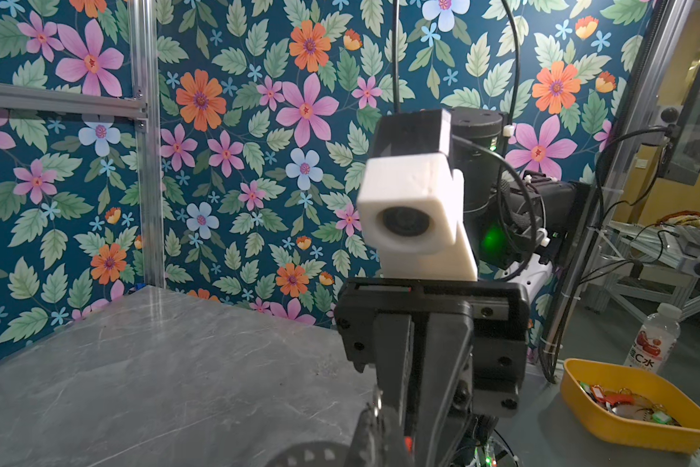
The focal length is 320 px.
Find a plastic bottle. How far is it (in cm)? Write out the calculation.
Position in the image: (653, 340)
Endpoints: (641, 368), (672, 306)
Apparent size = sqrt((672 - 641)**2 + (368 - 306)**2) = 69 px
True size ~ 15.3 cm
Depth = focal length * true size / apparent size = 320 * 15.3 / 69 = 71.0 cm
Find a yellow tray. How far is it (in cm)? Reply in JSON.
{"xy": [629, 433], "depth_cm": 57.3}
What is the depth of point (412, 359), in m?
0.155
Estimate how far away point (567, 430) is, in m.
0.603
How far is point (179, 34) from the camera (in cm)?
69.6
